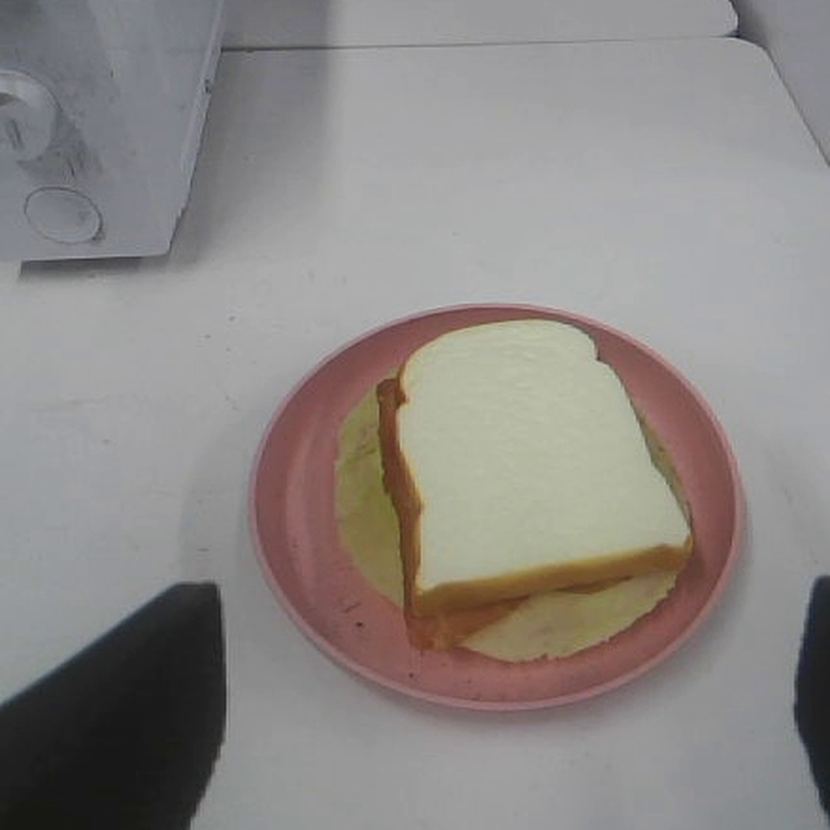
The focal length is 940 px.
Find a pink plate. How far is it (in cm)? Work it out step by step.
Pixel: (331, 600)
Opposite edges: (251, 507), (742, 507)
Size in pixels = 742 - 251 = 491 px
Physical size ~ 20.4 cm
Depth = focal length * physical size / size in pixels = 940 * 20.4 / 491 = 39.1 cm
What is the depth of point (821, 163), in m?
0.601
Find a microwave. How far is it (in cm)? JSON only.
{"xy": [57, 99], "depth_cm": 43.4}
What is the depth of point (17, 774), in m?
0.075
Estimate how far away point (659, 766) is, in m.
0.348
